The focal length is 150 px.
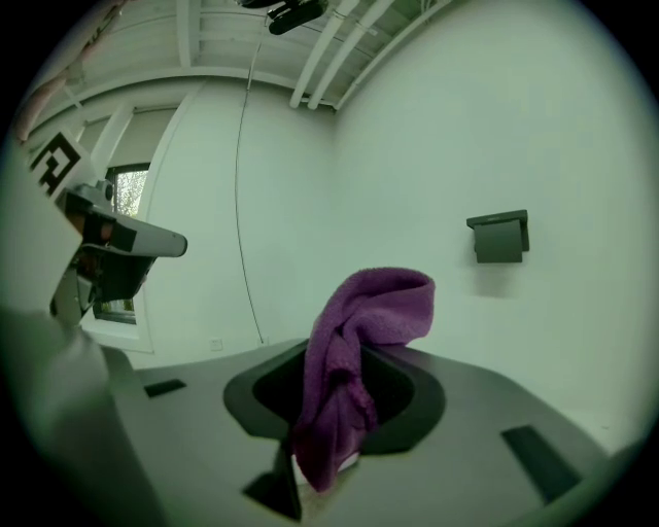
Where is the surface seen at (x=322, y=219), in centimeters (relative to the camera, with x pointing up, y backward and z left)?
(35.5, -127.5, 9.1)

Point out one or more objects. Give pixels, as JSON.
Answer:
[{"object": "purple cloth", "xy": [355, 361]}]

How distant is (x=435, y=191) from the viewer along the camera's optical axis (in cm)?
54.8

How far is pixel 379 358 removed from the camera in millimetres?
74

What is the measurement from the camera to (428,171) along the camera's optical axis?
0.560 meters

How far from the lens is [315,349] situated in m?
0.084

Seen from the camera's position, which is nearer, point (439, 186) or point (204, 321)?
point (439, 186)

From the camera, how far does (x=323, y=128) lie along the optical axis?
4.342ft

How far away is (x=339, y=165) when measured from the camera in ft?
4.049

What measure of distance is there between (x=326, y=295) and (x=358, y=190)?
844mm

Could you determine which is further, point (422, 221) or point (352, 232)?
point (352, 232)

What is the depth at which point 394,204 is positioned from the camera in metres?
0.745

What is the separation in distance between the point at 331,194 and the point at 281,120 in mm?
877

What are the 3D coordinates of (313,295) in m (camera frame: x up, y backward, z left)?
(-0.271, -1.213, 0.160)

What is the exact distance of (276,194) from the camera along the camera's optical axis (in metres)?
1.106

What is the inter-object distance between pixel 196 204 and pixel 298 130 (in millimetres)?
1108

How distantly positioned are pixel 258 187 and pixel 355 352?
4.192 feet

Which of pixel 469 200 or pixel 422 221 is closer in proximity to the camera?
pixel 469 200
